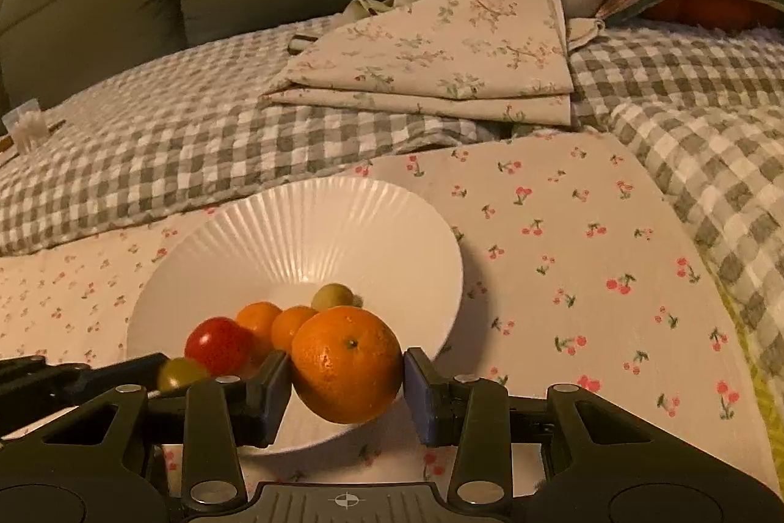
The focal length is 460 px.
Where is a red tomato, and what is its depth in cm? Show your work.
Position in the image: (220, 344)
Endpoints: (195, 328), (245, 363)
Size in the image = sqrt((245 - 195)^2 + (363 - 328)^2) = 61 px
True size: about 3.3 cm
Distance from the camera = focal length * true size / size in the image = 460 * 3.3 / 61 = 24.9 cm
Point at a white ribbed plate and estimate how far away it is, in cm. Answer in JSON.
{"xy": [372, 236], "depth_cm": 30.1}
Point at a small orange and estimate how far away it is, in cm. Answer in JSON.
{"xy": [257, 316], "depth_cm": 26.6}
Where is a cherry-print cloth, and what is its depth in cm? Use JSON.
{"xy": [586, 283], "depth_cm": 24.0}
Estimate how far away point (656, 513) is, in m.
0.044
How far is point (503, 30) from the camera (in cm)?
42.9
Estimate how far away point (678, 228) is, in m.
0.226
